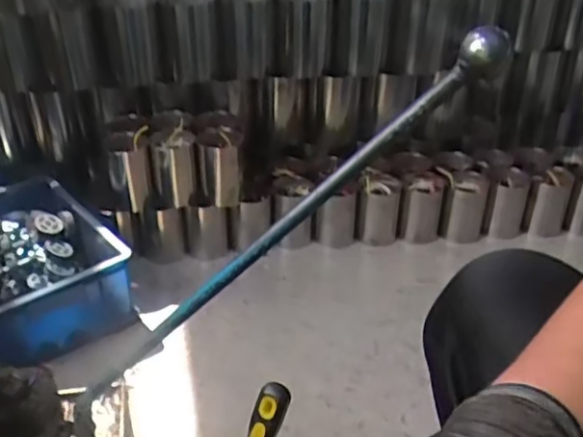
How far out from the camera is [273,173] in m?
1.385

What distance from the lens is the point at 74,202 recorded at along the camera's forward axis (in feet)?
3.901

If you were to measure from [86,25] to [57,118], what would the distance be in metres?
0.197

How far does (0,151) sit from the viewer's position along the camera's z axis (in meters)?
1.294

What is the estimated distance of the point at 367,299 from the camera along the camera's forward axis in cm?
117.8

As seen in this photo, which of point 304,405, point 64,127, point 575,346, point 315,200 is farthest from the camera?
point 64,127

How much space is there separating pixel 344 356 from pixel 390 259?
0.287m

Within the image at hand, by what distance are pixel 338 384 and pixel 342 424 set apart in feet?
0.236

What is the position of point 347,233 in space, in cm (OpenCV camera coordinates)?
(11.9, 3.2, 136.7)

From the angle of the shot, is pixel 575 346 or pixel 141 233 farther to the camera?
pixel 141 233

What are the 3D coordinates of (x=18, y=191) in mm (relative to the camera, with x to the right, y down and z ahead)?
(-534, -54, 1222)

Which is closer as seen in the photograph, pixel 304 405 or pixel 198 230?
pixel 304 405

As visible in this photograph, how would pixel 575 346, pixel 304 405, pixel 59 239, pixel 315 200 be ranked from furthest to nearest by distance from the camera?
pixel 59 239 > pixel 304 405 > pixel 315 200 > pixel 575 346

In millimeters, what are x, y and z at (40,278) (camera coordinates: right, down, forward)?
(-446, 107, 1113)

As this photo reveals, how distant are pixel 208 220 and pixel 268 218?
0.120 metres

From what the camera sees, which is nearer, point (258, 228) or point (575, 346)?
point (575, 346)

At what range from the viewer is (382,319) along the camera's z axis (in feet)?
3.732

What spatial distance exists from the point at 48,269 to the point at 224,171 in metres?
0.368

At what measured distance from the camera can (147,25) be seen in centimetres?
124.3

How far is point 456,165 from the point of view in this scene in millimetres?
1390

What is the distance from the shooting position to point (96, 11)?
4.009 ft

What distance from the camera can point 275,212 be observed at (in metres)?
1.288

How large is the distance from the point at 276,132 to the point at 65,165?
454 mm
